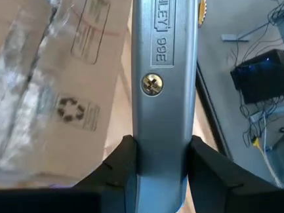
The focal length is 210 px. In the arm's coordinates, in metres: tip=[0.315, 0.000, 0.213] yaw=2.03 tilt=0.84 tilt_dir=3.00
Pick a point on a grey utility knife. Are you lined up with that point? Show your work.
Grey utility knife: pixel (159, 70)
Going straight down, the gripper lands at: (93, 158)
Gap right in the image ~ -0.017 m (measured in the arm's xy plane; from this camera angle, the point appears right of the landing spot)
Gap up in the image ~ 0.029 m
Image right, in the arm's axes = (cos(yaw), sin(yaw)) = (cos(2.03), sin(2.03)) = (-0.443, 0.896)
Image up, in the arm's axes = (-sin(yaw), cos(yaw)) = (-0.896, -0.443)
Move = gap right * image right + gap up * image up = -0.017 * (-0.443, 0.896) + 0.029 * (-0.896, -0.443) = (-0.018, -0.028) m
New position = tip + move = (0.315, 0.000) + (-0.018, -0.028) = (0.297, -0.028) m
Length of the move = sqrt((-0.018)**2 + (-0.028)**2) = 0.033 m
Lined up (within 0.02 m)? 0.033 >= 0.02, so no
